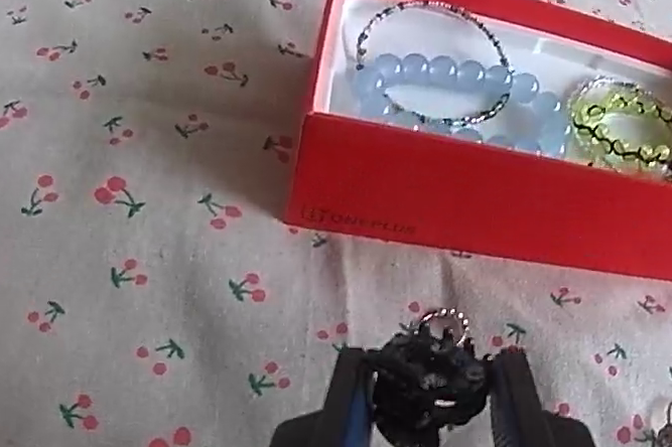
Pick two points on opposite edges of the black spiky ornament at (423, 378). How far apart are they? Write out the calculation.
Actual size ≈ 2.1 cm
Edge pixels: (397, 333), (453, 428)
Size in the image = sqrt((453 - 397)^2 + (428 - 333)^2) = 110 px
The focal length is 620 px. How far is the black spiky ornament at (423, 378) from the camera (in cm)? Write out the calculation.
Distance from the camera = focal length * actual size / size in the image = 620 * 2.1 / 110 = 11.8 cm
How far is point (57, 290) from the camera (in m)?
0.16
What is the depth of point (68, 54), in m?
0.21
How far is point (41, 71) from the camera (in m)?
0.20
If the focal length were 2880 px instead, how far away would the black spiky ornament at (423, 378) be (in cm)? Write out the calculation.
Distance from the camera = focal length * actual size / size in the image = 2880 * 2.1 / 110 = 55.0 cm
